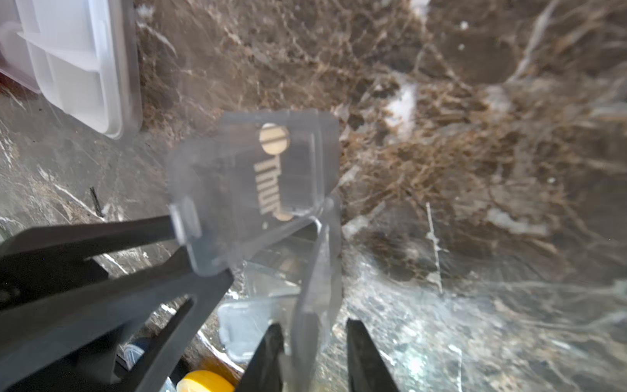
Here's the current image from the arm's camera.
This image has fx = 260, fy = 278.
Prompt: between the spot at pixel 381,107 and the spot at pixel 71,15 which is further from camera
Response: spot at pixel 71,15

Prompt: distance camera the spot at pixel 201,112
In centimeters, please.
Response: 11.9

Prompt: Tell me how far it is between the spot at pixel 381,107 and the spot at pixel 201,112. In centimeters, please.
Response: 8.2

Prompt: The spot at pixel 46,10 is how far from the camera (centimeters)?
Response: 11.1

Prompt: How long would a straight line from the spot at pixel 71,15 to the spot at pixel 524,365 be (centimeters)?
Response: 22.5

Prompt: Kindly provide the distance between the spot at pixel 46,10 and the spot at pixel 108,25. In centimeters, please.
Response: 3.1

Prompt: How far away from the viewer does the spot at pixel 108,25 sit (centimeters)?
Response: 10.7

